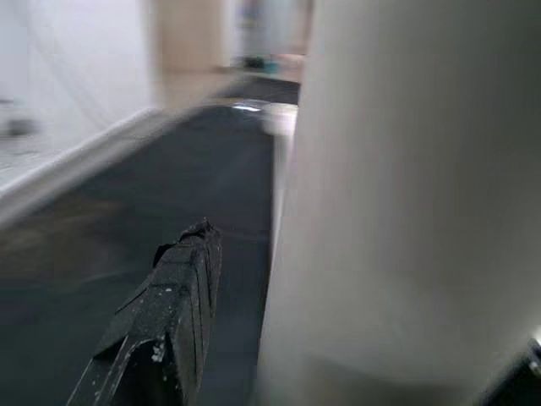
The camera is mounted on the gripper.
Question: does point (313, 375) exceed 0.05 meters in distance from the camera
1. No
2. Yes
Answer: 2. Yes

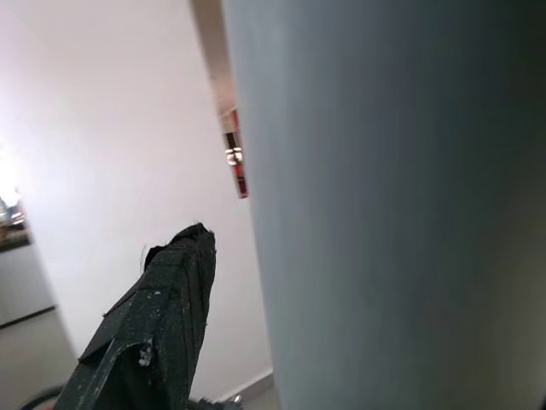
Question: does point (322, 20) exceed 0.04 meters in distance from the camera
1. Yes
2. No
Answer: 1. Yes

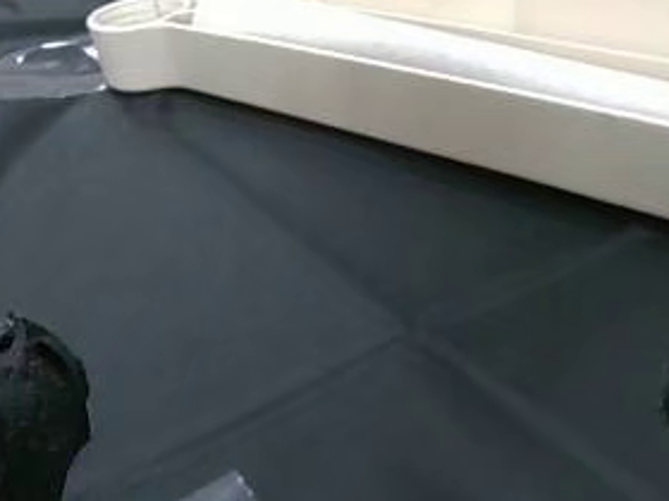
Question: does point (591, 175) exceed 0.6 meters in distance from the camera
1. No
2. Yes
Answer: 1. No

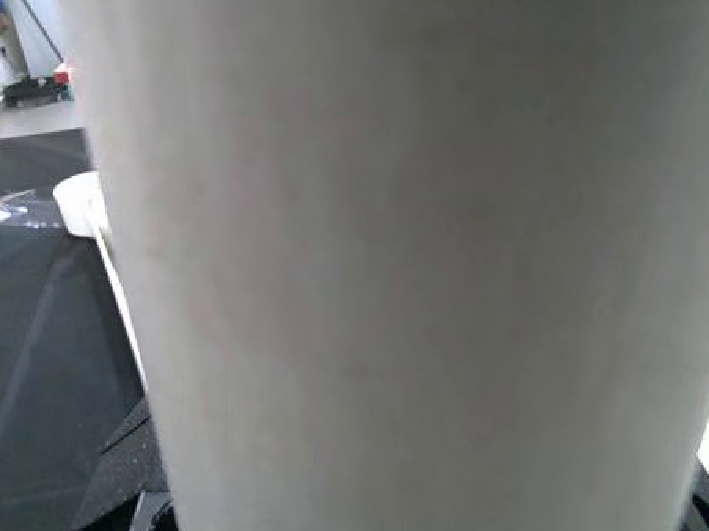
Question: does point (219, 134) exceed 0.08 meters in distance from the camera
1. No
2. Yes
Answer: 1. No

